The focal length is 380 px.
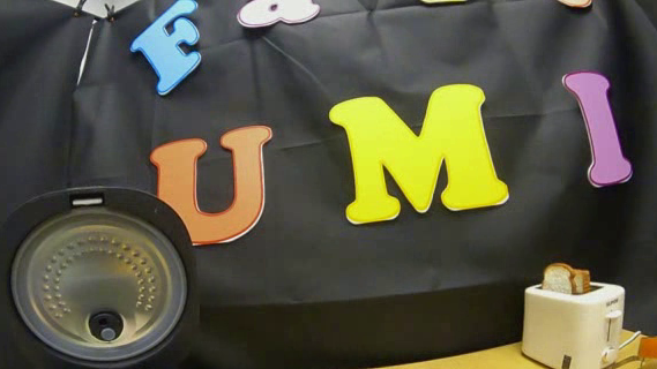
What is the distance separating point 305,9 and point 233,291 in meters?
0.81

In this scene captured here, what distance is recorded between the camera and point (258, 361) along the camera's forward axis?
2.289 ft

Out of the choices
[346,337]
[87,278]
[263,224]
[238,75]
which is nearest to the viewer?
[87,278]

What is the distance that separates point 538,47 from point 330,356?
2.985ft

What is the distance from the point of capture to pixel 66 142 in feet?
2.84

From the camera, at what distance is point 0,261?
0.24 m

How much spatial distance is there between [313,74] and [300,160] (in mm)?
236

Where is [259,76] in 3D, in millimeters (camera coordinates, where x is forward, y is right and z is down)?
(857, -158, -304)

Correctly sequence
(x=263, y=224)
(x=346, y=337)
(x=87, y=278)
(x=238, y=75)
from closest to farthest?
(x=87, y=278), (x=346, y=337), (x=263, y=224), (x=238, y=75)

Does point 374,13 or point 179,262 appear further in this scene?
point 374,13

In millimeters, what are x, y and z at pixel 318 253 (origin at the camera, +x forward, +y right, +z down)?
(732, -19, 157)

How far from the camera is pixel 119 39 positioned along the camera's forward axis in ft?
3.23

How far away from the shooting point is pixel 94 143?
2.860ft

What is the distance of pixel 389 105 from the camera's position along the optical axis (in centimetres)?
75.2

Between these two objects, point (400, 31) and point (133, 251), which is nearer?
point (133, 251)

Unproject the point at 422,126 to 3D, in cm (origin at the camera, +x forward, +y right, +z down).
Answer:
(73.0, 19.3, -13.8)

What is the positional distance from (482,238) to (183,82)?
2.759 ft

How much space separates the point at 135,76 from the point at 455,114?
2.851 ft

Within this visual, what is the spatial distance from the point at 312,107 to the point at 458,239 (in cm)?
43.9

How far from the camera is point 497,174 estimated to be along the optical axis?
68.2 centimetres

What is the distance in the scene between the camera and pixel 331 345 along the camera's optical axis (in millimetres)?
693

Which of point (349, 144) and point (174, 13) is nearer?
point (349, 144)

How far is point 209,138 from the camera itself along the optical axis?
0.85 m
